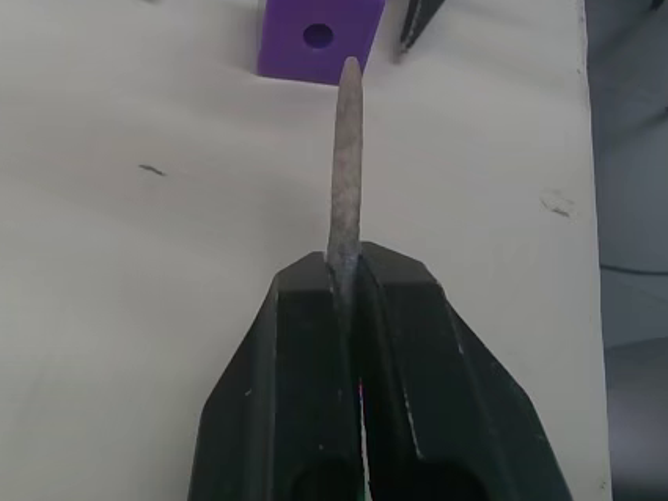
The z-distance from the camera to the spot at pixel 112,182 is 130 mm.
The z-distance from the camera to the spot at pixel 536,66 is 190 mm.
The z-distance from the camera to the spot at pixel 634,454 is 307 mm.
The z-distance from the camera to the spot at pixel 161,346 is 112 mm.
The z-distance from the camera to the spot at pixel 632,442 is 308 mm.
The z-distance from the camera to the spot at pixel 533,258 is 146 mm.
